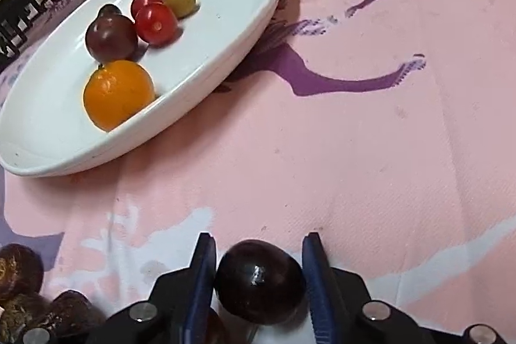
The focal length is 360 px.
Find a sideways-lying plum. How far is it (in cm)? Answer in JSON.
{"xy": [260, 282], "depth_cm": 10.5}
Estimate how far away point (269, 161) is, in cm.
15.9
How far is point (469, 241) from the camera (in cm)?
10.5
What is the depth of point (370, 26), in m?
0.18
